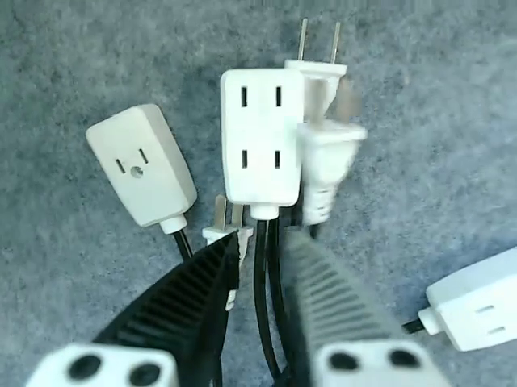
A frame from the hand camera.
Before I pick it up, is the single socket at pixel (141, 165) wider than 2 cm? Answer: Yes.
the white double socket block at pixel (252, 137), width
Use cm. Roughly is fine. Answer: I'd put it at 3 cm.
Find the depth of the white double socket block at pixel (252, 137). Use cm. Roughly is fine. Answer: Roughly 13 cm from the viewpoint.
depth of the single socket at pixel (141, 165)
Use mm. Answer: Somewhere near 153 mm.
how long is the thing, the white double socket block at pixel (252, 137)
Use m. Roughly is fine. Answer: About 0.06 m, I think.
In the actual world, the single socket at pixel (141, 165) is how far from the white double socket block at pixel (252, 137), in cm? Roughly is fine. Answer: About 5 cm, straight-line.
